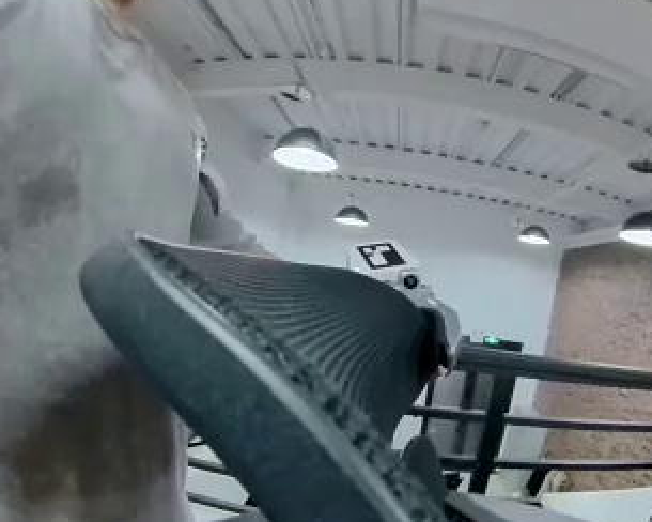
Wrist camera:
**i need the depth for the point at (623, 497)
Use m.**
Looks like 0.404m.

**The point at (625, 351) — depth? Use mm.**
It's about 3112mm away.

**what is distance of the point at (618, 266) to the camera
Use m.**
About 3.645m from the camera.

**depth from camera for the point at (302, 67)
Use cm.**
283.2cm from the camera.

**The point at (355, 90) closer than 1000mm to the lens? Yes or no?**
No.

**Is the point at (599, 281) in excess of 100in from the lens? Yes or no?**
Yes.

